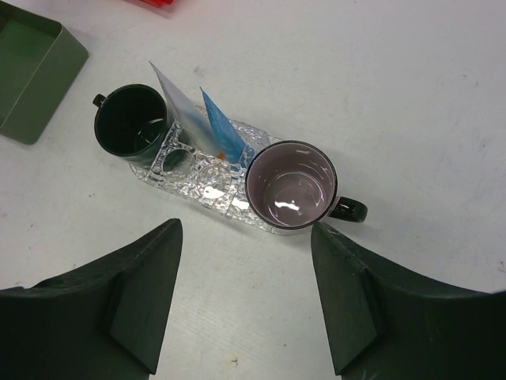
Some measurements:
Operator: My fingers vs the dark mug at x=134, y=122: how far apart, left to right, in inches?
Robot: Left by 6.0 in
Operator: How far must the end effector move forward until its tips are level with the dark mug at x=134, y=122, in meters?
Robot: About 0.252 m
